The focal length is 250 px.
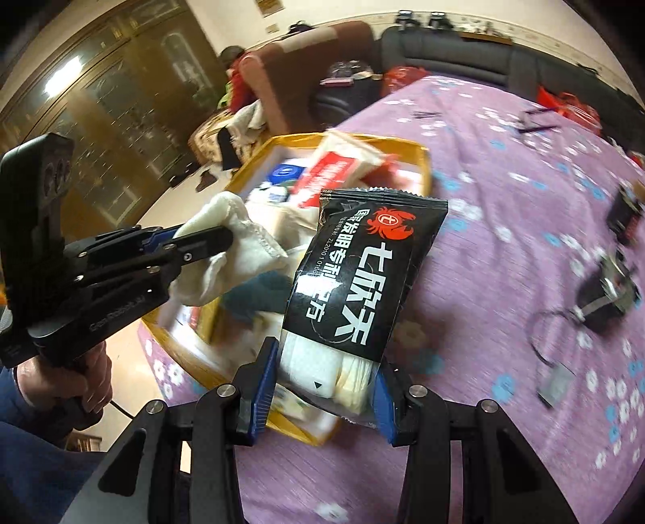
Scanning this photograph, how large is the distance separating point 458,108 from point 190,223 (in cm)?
50.6

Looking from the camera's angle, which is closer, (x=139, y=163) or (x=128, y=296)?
(x=128, y=296)

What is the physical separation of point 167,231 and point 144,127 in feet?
9.813

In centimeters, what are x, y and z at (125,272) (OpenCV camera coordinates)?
(-10.0, -0.3, 10.0)

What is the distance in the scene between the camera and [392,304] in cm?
9.7

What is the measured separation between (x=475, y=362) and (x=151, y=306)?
221 mm

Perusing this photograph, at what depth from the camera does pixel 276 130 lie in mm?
1254

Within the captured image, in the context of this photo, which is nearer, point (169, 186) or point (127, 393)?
point (127, 393)

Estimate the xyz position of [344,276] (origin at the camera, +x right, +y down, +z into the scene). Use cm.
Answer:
(1.1, -0.1, 10.7)

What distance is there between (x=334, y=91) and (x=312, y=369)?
4.669ft

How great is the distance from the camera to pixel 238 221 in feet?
0.538

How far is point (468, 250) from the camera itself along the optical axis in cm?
20.8

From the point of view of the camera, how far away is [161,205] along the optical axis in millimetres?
2196

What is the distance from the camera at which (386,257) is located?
0.105 metres

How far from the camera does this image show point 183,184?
226.3 cm

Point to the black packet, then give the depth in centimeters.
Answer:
(362, 278), 10.4 centimeters

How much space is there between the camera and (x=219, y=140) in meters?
1.600

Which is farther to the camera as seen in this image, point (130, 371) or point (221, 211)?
point (130, 371)
